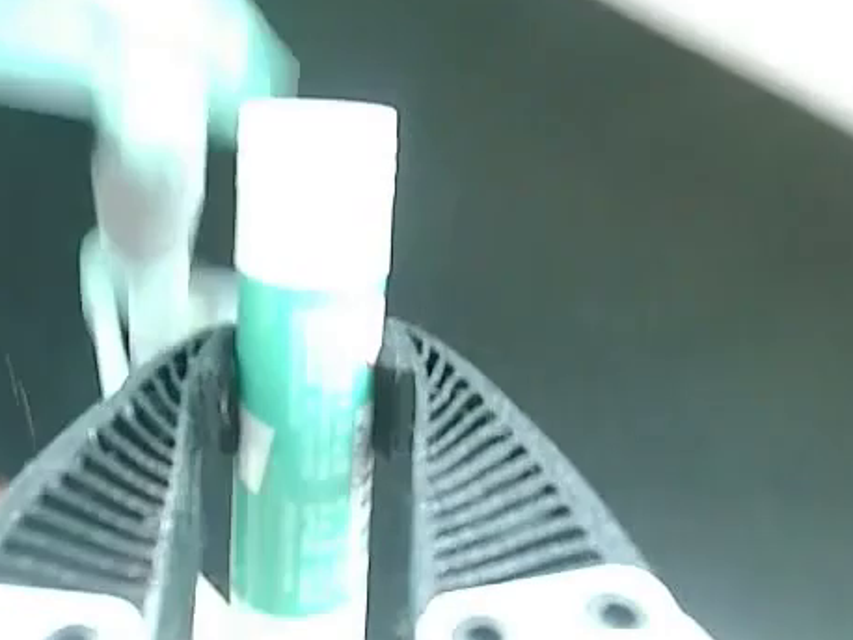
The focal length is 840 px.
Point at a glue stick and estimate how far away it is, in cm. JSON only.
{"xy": [313, 157], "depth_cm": 12.2}
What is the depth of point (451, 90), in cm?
38.9
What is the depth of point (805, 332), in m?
0.344
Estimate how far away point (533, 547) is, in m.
0.090
